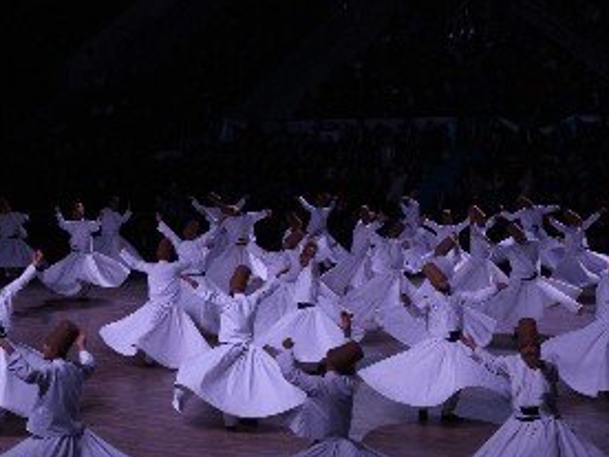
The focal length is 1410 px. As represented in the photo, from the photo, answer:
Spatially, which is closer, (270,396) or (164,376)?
(270,396)

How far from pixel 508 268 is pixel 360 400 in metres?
5.93

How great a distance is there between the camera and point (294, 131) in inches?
1261

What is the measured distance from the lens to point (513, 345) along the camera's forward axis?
739 inches

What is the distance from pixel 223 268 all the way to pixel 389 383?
8.19 metres

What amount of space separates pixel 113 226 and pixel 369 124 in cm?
878

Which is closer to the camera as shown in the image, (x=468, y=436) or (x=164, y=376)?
(x=468, y=436)

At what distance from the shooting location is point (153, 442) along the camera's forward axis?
13795 millimetres

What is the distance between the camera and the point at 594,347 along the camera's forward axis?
51.1ft

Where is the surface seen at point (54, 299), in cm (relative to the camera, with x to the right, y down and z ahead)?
(-415, 116, 2316)

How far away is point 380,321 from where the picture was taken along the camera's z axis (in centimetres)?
1834

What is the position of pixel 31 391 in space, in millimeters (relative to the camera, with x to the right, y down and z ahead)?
(-2712, 1626, 13857)

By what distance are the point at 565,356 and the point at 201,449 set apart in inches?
175

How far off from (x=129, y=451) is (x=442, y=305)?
356 centimetres

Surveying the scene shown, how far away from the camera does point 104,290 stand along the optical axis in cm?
2434

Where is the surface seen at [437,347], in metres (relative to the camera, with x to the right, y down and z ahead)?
(1.36, 1.23, 14.68)

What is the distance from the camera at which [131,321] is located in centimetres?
1730

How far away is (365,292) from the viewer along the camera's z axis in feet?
65.6

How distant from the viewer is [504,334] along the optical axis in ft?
63.9

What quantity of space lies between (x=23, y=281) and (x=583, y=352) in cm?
613
